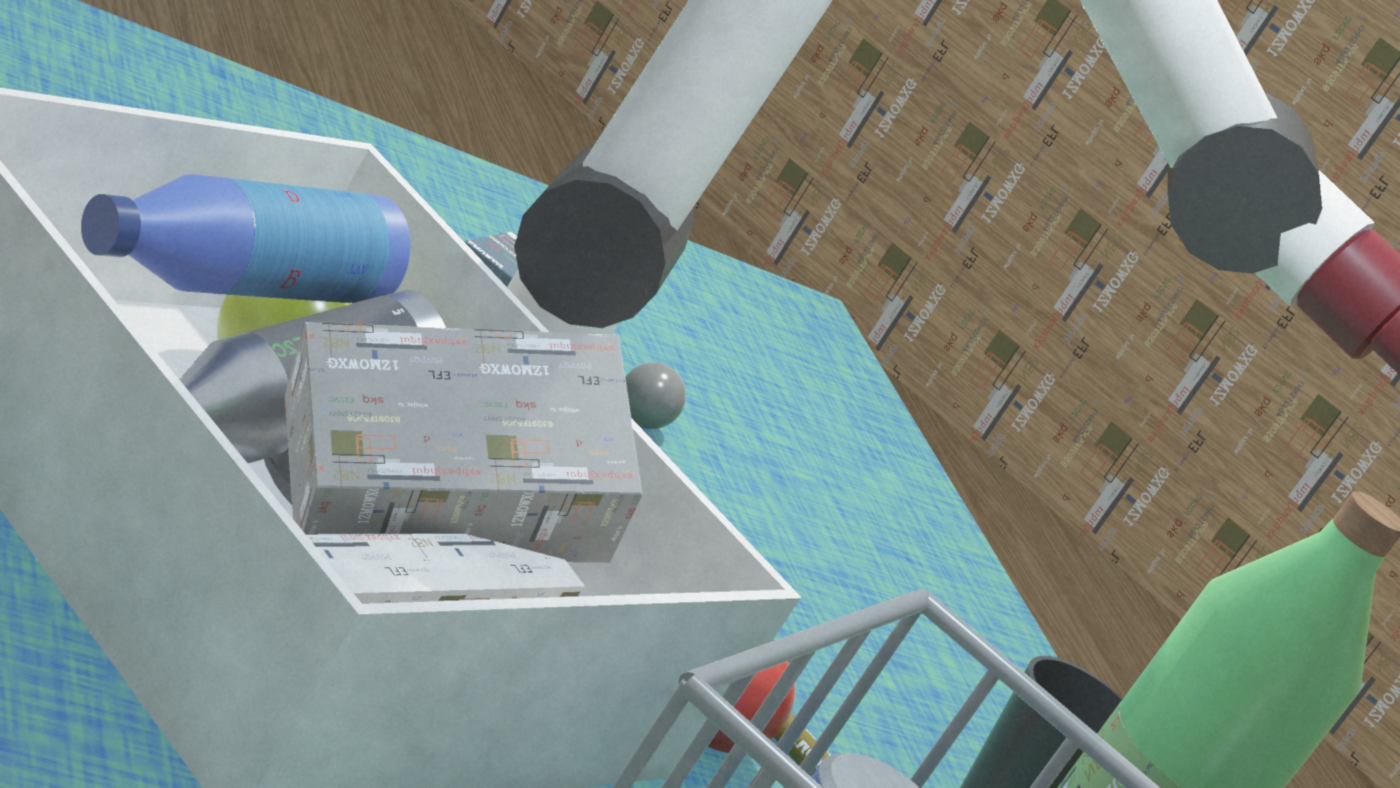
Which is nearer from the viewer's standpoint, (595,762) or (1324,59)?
(595,762)

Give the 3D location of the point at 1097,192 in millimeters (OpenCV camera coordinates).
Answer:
(699, -354, 4647)

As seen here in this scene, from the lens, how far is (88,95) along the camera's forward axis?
1.678m

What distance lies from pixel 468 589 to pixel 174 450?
0.150m

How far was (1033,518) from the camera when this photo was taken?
464.4 cm

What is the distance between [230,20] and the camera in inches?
182.35

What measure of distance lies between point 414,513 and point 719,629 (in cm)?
16.3

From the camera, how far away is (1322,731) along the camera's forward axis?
1.267 metres

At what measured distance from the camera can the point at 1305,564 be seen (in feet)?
4.112

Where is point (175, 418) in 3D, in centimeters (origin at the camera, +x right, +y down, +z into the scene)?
(-23.0, 1.1, 115.7)

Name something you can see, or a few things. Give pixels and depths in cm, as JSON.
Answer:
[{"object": "bottle", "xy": [256, 238], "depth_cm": 131.5}]

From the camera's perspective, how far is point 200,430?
3.759 ft

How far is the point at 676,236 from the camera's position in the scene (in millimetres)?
1479

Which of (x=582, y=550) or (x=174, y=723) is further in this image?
(x=582, y=550)

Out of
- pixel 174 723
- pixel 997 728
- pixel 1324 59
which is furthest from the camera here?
pixel 1324 59

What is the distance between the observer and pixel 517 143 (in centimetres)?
487.2

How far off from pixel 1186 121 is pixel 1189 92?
1.8cm

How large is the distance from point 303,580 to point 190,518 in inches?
3.03
